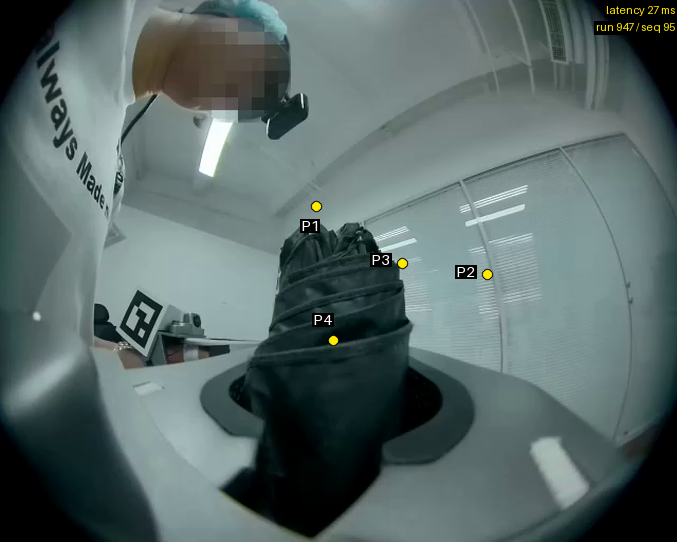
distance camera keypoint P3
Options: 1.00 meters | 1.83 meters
1.83 meters
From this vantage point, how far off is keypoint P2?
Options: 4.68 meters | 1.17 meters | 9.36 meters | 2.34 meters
1.17 meters
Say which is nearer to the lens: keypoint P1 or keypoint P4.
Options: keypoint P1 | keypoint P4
keypoint P4
